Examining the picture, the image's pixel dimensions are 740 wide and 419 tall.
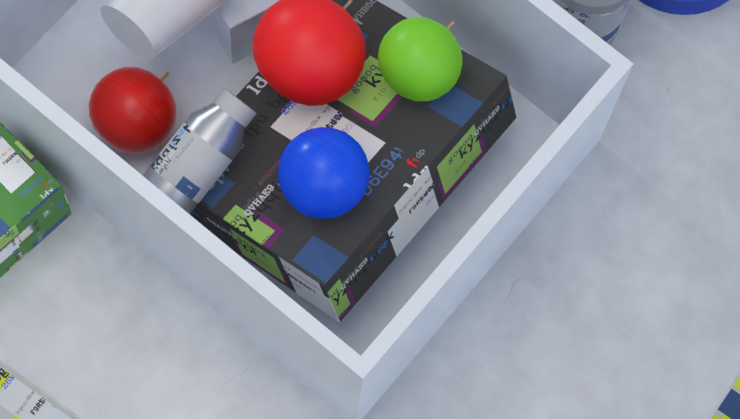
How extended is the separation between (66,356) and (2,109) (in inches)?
7.59

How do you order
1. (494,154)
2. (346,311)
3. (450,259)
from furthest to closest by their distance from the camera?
(494,154)
(346,311)
(450,259)

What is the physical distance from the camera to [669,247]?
1643 millimetres

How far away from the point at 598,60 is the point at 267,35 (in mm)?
239

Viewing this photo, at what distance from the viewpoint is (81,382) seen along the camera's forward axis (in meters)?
1.59

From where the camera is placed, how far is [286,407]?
5.233ft

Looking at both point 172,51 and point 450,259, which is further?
point 172,51

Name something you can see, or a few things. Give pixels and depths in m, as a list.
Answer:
- ball (324, 173): 1.478 m

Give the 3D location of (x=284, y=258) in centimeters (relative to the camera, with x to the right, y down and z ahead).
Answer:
(-6.2, 3.5, 152.0)

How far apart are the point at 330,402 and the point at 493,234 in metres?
0.19

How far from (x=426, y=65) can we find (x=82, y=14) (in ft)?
1.04

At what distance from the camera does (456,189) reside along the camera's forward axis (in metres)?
1.65

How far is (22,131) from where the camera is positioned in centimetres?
158.3

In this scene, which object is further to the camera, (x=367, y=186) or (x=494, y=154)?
(x=494, y=154)

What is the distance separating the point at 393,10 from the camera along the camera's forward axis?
1612 mm

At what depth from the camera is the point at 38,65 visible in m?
1.66

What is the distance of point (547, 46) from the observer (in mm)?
1558

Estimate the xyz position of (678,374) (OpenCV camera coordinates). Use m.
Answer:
(0.235, 0.126, 1.614)
